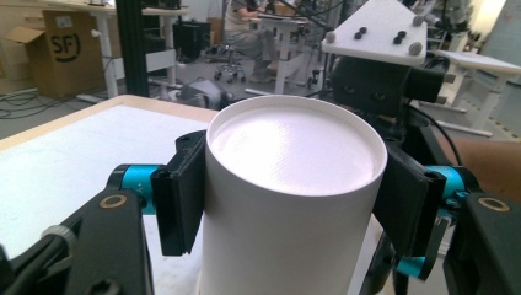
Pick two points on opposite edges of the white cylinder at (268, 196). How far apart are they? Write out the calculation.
Actual size: about 5.2 cm
Endpoints: (206, 193), (373, 201)
Apparent size = sqrt((373 - 206)^2 + (201 - 193)^2) = 167 px
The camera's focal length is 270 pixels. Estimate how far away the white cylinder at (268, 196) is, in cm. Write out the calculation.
Depth = focal length * actual size / apparent size = 270 * 5.2 / 167 = 8.4 cm
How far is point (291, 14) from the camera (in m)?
1.633
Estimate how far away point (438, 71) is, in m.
0.140
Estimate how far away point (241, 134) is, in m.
0.094
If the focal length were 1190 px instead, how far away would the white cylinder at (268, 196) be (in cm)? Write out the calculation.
Depth = focal length * actual size / apparent size = 1190 * 5.2 / 167 = 37.1 cm
